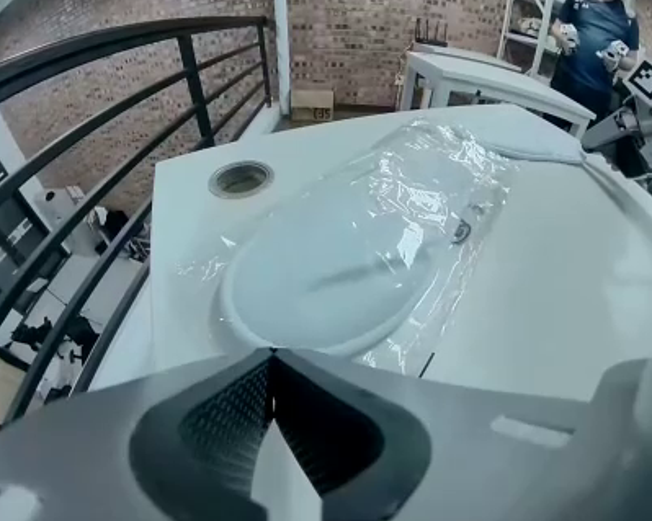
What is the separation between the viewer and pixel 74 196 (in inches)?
123.67

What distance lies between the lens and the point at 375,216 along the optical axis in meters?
0.194

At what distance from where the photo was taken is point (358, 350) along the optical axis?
0.148 metres

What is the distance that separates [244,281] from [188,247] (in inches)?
2.26

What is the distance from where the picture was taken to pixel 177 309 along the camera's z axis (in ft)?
0.453

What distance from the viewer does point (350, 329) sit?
145mm

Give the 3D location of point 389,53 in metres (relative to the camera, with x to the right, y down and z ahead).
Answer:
(0.694, -1.898, 1.881)

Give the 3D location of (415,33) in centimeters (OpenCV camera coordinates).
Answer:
(93.6, -200.1, 171.9)

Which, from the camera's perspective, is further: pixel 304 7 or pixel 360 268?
pixel 304 7

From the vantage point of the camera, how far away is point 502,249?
19.3cm

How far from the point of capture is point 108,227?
11.458 ft

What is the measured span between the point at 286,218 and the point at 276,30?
2.464m

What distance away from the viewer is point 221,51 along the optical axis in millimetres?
1786

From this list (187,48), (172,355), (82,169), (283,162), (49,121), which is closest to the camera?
(172,355)

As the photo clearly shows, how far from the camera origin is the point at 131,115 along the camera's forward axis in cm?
217.7

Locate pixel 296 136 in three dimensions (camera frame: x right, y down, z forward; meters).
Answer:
(-0.034, -0.159, 0.293)

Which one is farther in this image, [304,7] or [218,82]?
[218,82]

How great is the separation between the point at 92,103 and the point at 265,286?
4018mm

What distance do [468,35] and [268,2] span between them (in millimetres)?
1875

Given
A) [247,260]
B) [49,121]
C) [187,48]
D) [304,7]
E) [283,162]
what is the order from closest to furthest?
[247,260] < [283,162] < [187,48] < [304,7] < [49,121]

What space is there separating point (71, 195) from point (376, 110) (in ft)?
18.002

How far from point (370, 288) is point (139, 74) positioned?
11.086ft

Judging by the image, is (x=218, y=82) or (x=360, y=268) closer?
(x=360, y=268)
